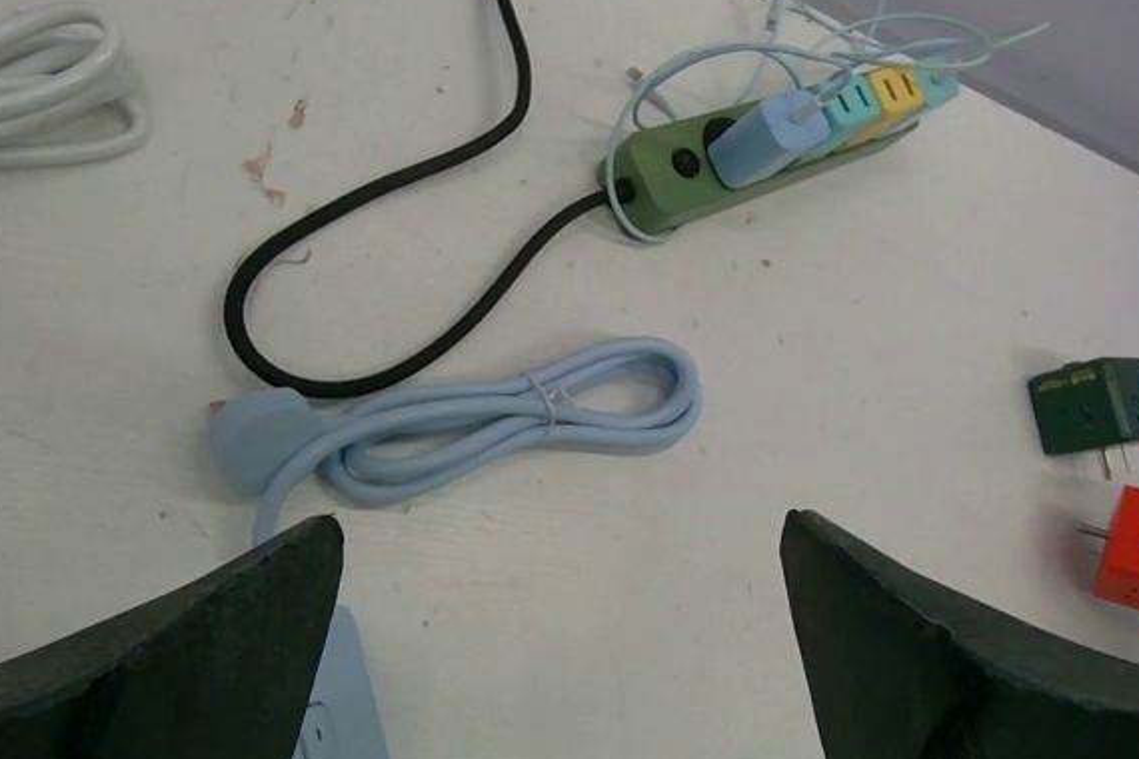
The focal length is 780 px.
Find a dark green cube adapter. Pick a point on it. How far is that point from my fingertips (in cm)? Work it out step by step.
Where the fingertips would meet: at (563, 522), depth ~ 14.8 cm
Dark green cube adapter: at (1094, 406), depth ~ 50.6 cm
Ahead = object depth - fingertip depth = 50.6 - 14.8 = 35.8 cm
Right of the fingertips ~ 32.8 cm
Down from the fingertips ~ -1.6 cm
Distance = sqrt(ahead**2 + right**2 + down**2) = sqrt(35.8**2 + 32.8**2 + (-1.6)**2) = 48.6 cm
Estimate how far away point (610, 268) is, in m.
0.389
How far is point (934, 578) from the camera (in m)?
0.450
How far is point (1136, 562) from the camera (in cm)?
48.3
